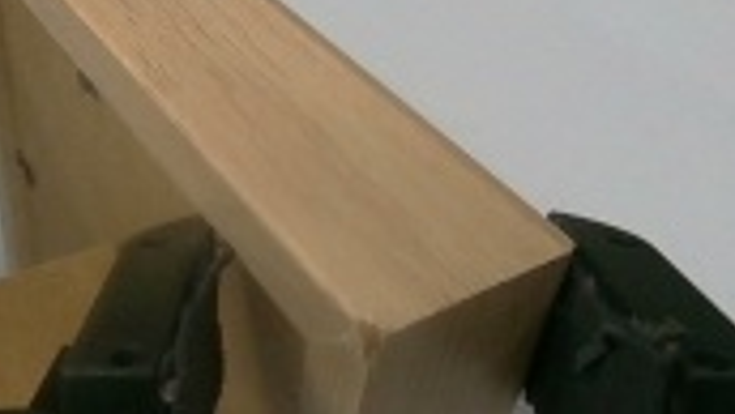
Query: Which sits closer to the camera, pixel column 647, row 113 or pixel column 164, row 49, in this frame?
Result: pixel column 164, row 49
